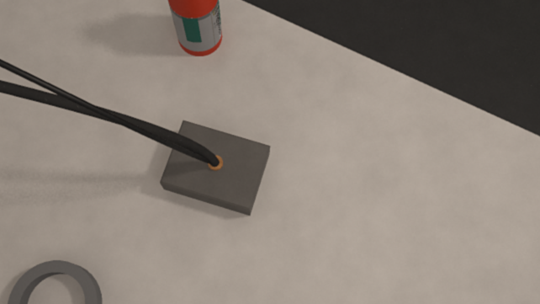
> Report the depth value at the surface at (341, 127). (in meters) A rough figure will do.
0.75 metres
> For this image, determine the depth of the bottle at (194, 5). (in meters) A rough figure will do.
0.66 metres
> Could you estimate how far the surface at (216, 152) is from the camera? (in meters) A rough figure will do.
0.69 metres
